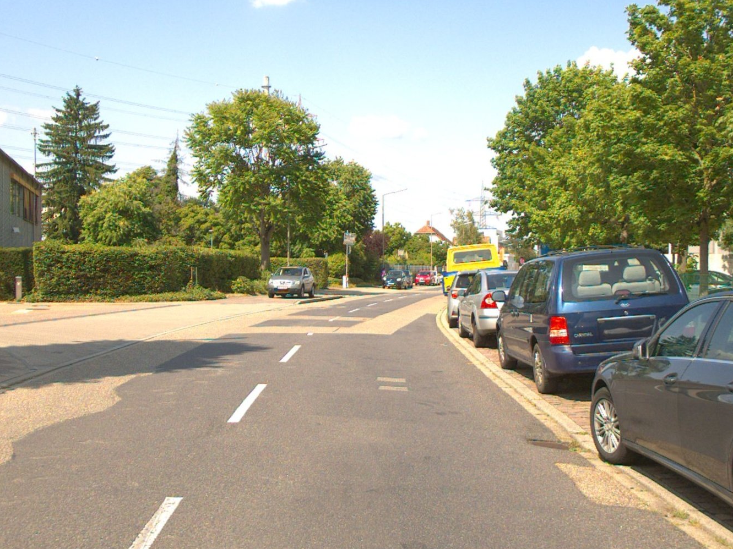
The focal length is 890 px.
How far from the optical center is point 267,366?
13.2m

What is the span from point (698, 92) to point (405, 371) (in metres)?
13.1

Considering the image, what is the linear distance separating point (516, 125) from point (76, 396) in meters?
43.7

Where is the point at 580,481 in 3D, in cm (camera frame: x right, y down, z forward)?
(157, 145, 661)

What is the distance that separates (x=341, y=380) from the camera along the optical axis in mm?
11639

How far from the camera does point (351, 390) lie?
10802 millimetres

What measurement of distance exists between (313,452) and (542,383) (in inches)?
210

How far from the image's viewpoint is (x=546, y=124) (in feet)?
163

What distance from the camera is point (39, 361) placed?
46.6 ft

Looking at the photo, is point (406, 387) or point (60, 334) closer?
point (406, 387)

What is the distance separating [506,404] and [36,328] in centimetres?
1432

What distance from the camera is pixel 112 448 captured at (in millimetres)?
7295

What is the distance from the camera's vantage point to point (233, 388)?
35.8 ft

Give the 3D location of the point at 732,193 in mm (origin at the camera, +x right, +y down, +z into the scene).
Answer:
(7869, -1662, 19571)

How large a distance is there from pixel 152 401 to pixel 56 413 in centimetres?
106

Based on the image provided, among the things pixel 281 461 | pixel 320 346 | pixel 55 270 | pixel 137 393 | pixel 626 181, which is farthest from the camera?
pixel 55 270

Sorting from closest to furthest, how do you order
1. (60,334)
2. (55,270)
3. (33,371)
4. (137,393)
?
(137,393) < (33,371) < (60,334) < (55,270)

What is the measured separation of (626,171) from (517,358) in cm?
941

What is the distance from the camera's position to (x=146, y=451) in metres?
7.08

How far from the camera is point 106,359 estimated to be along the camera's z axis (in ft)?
47.8

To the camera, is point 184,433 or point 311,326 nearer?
point 184,433

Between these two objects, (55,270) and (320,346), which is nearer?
(320,346)

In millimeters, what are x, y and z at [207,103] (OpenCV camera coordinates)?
(-9978, -10266, 55494)
